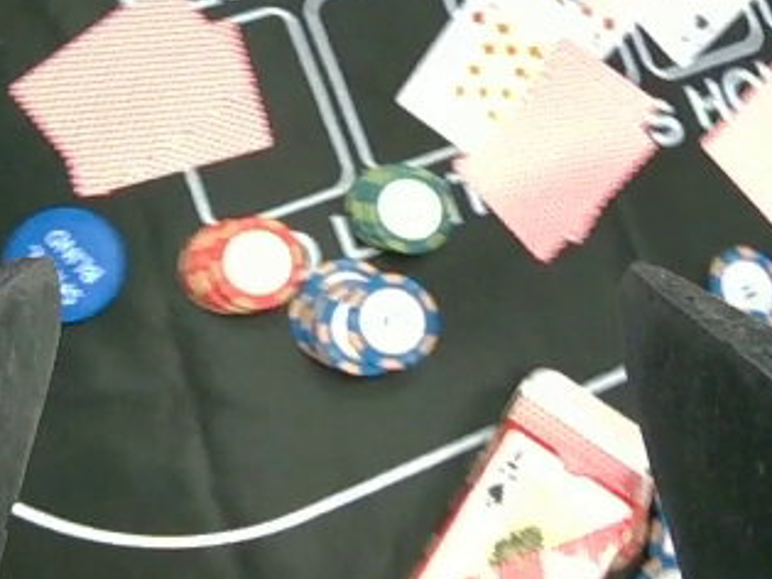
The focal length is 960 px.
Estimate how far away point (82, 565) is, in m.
0.386
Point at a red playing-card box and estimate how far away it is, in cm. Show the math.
Position in the image: (555, 501)
Edge pixels: (466, 483), (604, 577)
Size in the image = √((604 - 466)² + (577 - 483)²) = 167 px
Real size ≈ 6.8 cm
Distance from the camera = focal length × real size / size in the image = 960 × 6.8 / 167 = 39.1 cm
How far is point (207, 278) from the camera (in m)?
0.407
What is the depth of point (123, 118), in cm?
42.9
